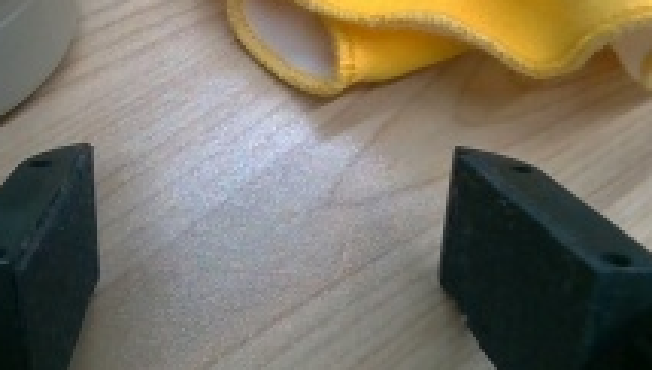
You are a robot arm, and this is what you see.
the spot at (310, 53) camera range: 12 cm
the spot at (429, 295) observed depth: 11 cm
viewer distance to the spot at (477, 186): 9 cm
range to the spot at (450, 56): 13 cm
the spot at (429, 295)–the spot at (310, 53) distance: 5 cm
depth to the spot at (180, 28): 13 cm
